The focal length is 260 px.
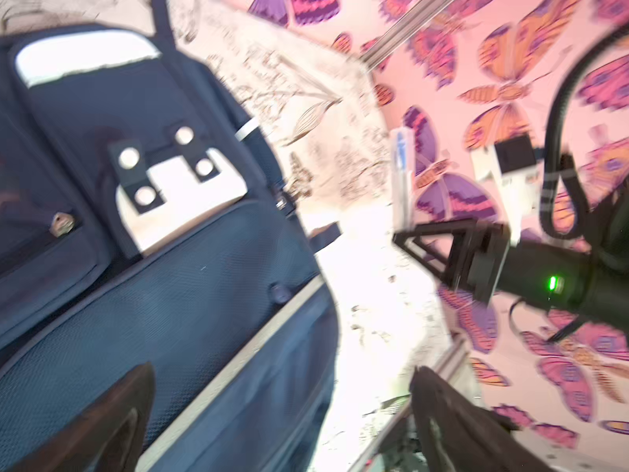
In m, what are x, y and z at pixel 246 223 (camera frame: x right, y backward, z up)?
(-0.070, -0.259, 0.012)

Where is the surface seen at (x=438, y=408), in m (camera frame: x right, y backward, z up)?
(0.039, -0.090, -0.051)

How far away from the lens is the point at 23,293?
14.6 cm

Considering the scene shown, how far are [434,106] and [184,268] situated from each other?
0.685m

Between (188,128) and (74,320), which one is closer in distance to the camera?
(74,320)

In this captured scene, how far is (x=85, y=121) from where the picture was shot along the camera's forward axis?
0.192m

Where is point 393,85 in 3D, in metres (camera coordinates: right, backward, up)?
(0.204, -0.724, 0.375)

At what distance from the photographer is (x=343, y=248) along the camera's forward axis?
503mm

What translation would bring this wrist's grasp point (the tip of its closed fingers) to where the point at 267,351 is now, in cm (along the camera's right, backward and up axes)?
(-3.2, -14.2, -5.0)

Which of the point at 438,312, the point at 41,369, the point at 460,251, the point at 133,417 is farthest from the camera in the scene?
the point at 438,312

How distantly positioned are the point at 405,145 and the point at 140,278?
0.974 ft

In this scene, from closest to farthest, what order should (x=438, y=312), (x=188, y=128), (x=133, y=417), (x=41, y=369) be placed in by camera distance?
(x=133, y=417) < (x=41, y=369) < (x=188, y=128) < (x=438, y=312)

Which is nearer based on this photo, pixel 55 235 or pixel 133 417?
pixel 133 417

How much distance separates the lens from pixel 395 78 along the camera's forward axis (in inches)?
28.25

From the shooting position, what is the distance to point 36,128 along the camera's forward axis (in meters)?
0.177

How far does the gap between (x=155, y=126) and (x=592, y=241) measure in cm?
39.2

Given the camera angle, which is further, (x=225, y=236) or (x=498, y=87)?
(x=498, y=87)

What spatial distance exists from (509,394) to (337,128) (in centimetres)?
69.4

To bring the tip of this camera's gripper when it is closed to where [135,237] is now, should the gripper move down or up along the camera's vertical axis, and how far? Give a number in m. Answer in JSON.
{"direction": "up", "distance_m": 0.048}

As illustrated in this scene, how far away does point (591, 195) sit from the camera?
53.3 centimetres

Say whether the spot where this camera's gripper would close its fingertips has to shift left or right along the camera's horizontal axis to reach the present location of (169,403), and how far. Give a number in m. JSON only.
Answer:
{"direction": "left", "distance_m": 0.095}

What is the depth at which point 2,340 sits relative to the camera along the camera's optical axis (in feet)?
0.445

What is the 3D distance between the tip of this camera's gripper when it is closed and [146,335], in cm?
14.5

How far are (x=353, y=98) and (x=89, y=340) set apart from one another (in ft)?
2.230

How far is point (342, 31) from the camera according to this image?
613mm

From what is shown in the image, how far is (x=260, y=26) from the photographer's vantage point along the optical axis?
48.6 centimetres

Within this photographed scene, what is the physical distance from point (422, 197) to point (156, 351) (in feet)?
2.259
